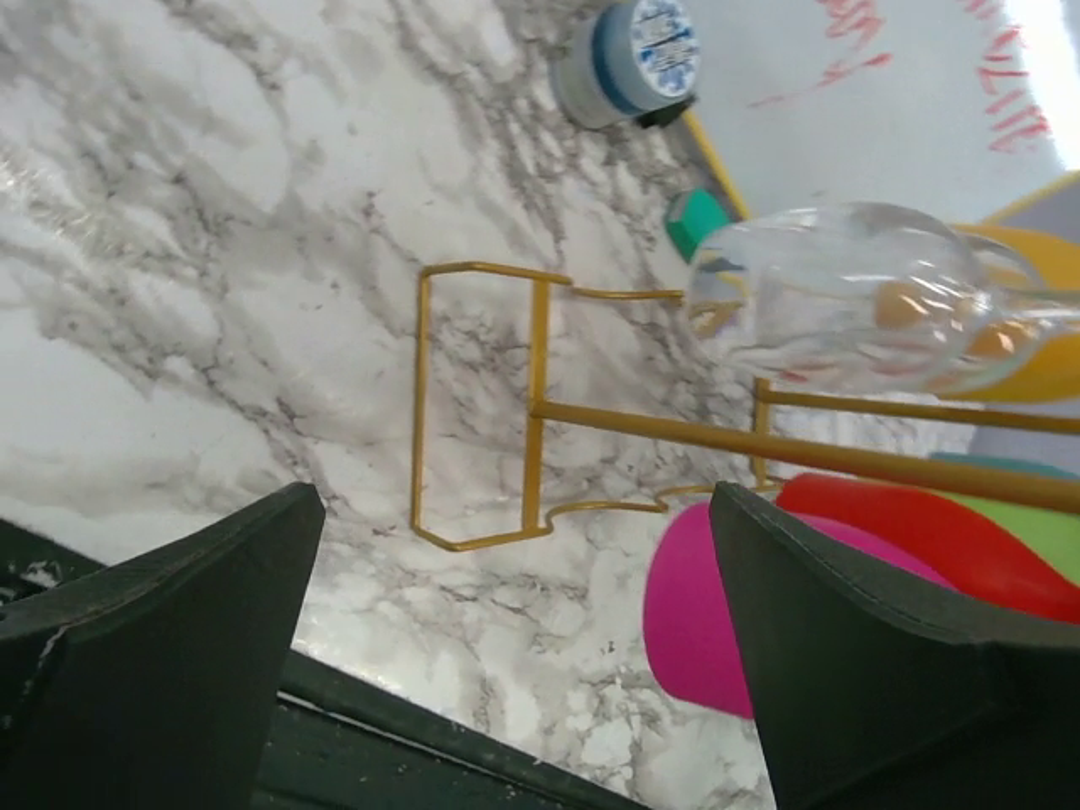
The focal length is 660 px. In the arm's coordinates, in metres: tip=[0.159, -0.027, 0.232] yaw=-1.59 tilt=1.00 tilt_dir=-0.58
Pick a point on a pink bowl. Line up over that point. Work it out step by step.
Pink bowl: pixel (692, 648)
Going straight down, the gripper lands at: (236, 421)
Error right in the image: about 0.097 m
Error up in the image: about -0.072 m
Image right, in the arm's axes = (cos(yaw), sin(yaw)) = (cos(-1.59), sin(-1.59)) = (-0.019, -1.000)
Image up, in the arm's axes = (-sin(yaw), cos(yaw)) = (1.000, -0.019)
Move = error right * image right + error up * image up = 0.097 * (-0.019, -1.000) + (-0.072) * (1.000, -0.019) = (-0.074, -0.096) m
Goal = tip + move = (0.159, -0.027) + (-0.074, -0.096) = (0.085, -0.123) m
Distance to move = sqrt((-0.074)^2 + (-0.096)^2) = 0.121 m
Lined up already (within 0.02 m)? 0.121 >= 0.02, so no
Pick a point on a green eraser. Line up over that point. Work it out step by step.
Green eraser: pixel (696, 215)
Going straight down, the gripper lands at: (236, 421)
Error right in the image: about 0.320 m
Error up in the image: about 0.137 m
Image right, in the arm's axes = (cos(yaw), sin(yaw)) = (cos(-1.59), sin(-1.59)) = (-0.019, -1.000)
Image up, in the arm's axes = (-sin(yaw), cos(yaw)) = (1.000, -0.019)
Move = error right * image right + error up * image up = 0.320 * (-0.019, -1.000) + 0.137 * (1.000, -0.019) = (0.131, -0.323) m
Goal = tip + move = (0.159, -0.027) + (0.131, -0.323) = (0.290, -0.350) m
Distance to move = sqrt(0.131^2 + (-0.323)^2) = 0.349 m
Lined up already (within 0.02 m)? 0.349 >= 0.02, so no
